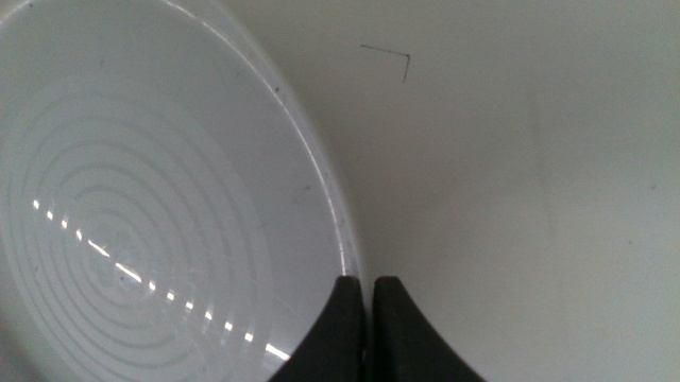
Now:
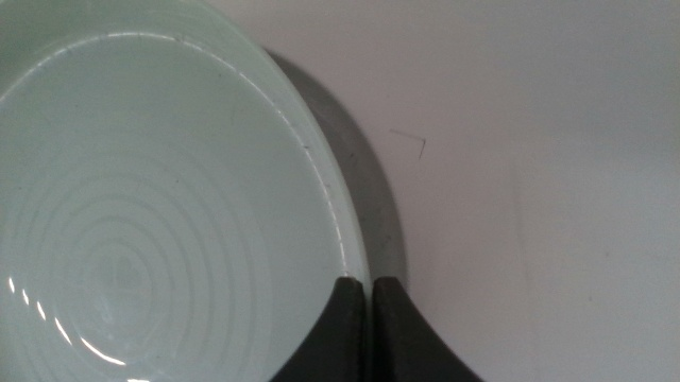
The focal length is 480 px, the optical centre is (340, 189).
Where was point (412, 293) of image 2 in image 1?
[405, 246]
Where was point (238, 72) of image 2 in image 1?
out of view
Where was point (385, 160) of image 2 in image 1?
[354, 88]
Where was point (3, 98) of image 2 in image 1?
out of view
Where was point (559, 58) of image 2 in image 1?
out of view
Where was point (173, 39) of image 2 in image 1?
out of view
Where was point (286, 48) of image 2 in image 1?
out of view
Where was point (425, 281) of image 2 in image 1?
[419, 230]
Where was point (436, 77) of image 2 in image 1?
out of view
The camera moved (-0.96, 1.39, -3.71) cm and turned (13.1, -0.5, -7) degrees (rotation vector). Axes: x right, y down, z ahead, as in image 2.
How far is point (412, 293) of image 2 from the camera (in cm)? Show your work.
Match in image 1: (405, 246)
Lens distortion: small
Corrected for the turn = (405, 246) rotated by (-13.1, 0.5, 7) degrees = (398, 371)
Parallax in y = 371 - 293 = 78 px
Pixels from centre = 371 - 189 = 182 px
Depth = (focal length * move down - pixels from centre * move ahead) / parallax = (480 * 1.39 - 182 * (-3.71)) / 78 = (667.2 - (-675.22)) / 78 = 1342.42 / 78 = 17.2 cm
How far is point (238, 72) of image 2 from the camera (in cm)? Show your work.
Match in image 1: out of view, so can't triangulate
Estimated depth ~ 16.4 cm
